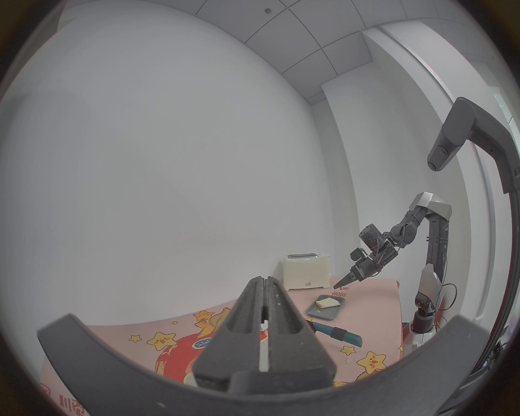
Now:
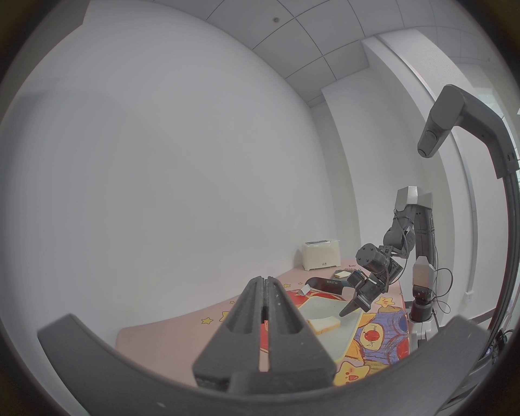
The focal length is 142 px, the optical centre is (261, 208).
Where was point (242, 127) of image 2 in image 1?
[214, 117]
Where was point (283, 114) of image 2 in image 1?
[274, 107]
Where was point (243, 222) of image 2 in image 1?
[198, 228]
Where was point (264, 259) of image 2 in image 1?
[227, 274]
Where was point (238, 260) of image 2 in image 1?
[189, 274]
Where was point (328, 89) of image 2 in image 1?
[329, 85]
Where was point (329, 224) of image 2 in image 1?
[326, 233]
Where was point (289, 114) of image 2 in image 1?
[281, 109]
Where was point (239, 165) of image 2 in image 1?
[201, 158]
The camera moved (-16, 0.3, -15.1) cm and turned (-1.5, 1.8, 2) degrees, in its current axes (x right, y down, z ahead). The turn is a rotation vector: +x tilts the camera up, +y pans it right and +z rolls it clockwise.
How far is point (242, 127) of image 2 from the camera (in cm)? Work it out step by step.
Match in image 1: (214, 117)
Lens distortion: too large to triangulate
Depth by eye ~ 73.9 cm
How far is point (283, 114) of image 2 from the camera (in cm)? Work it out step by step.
Match in image 1: (274, 107)
Lens distortion: too large to triangulate
Depth by eye ~ 117.3 cm
